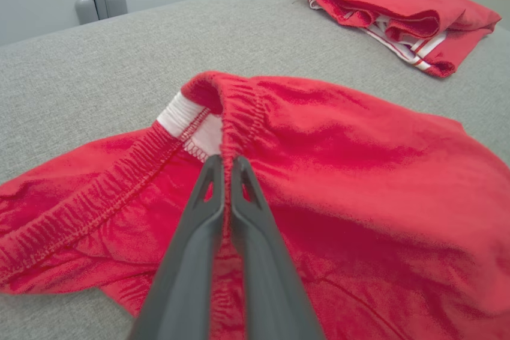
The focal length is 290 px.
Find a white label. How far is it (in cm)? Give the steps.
Location: (185, 121)
Opposite edges: (183, 142), (205, 108)
Size in pixels = sqrt((205 - 183)^2 + (142 - 108)^2) = 40 px
Real size ≈ 2.1 cm
Distance from the camera = focal length * real size / size in pixels = 290 * 2.1 / 40 = 15.2 cm
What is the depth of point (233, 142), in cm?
12.5
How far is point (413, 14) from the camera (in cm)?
28.3
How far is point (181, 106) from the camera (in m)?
0.15
